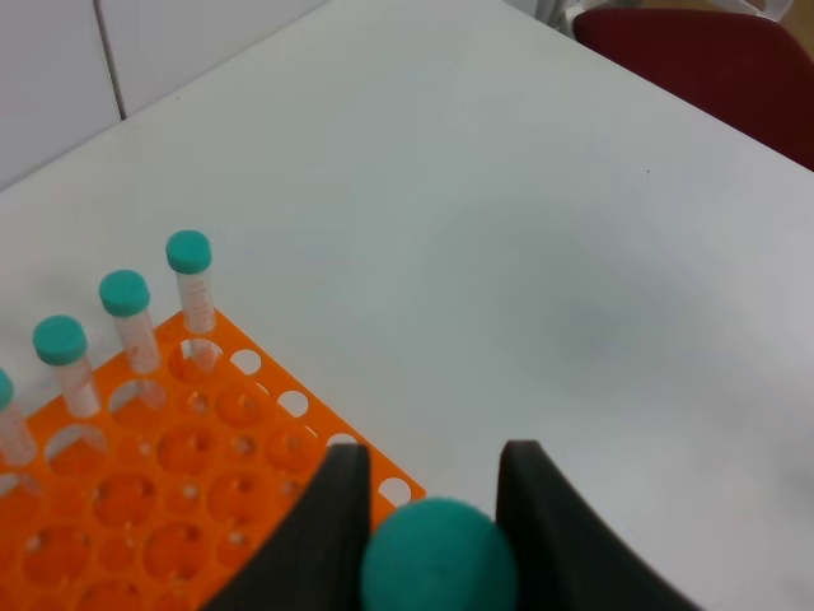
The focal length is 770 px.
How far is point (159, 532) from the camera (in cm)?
36.3
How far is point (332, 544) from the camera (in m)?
0.09
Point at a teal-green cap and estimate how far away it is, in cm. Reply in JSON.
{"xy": [60, 343], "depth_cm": 32.7}
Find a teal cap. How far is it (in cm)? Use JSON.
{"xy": [122, 289], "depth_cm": 34.4}
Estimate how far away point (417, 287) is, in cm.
49.7
